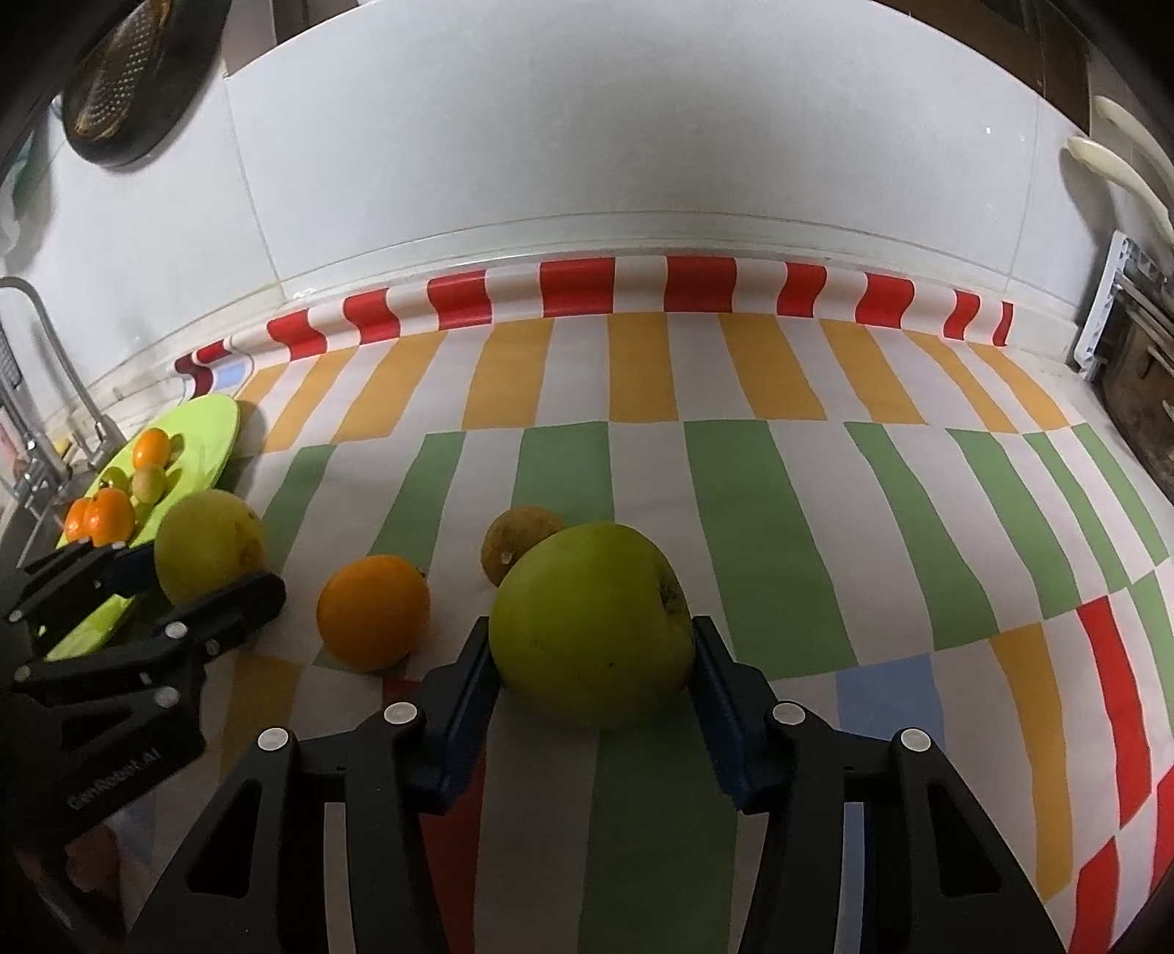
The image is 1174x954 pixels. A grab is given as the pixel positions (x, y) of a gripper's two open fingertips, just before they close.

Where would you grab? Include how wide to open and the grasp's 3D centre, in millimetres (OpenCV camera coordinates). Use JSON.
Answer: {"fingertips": [[351, 558], [442, 712]], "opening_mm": 70, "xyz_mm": [-65, 38, 129]}

